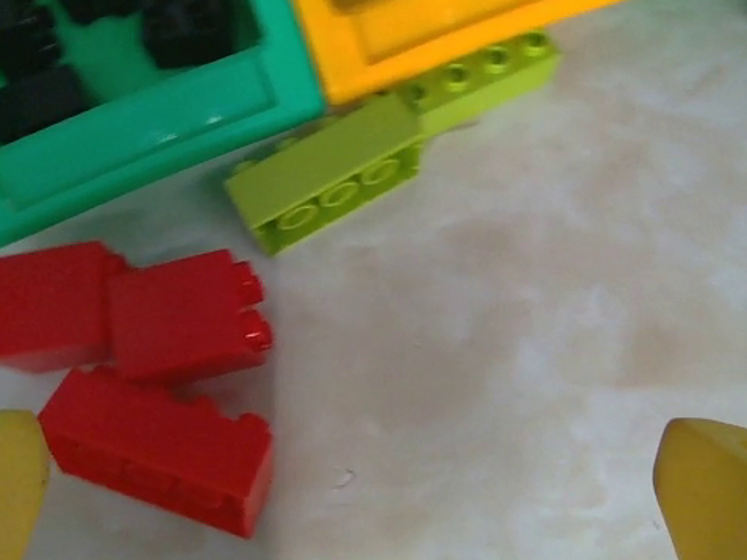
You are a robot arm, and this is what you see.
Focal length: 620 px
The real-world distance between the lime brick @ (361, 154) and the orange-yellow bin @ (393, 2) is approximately 5.0 cm.
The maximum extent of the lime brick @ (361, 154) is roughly 6.4 cm.
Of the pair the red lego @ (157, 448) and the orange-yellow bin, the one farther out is the orange-yellow bin.
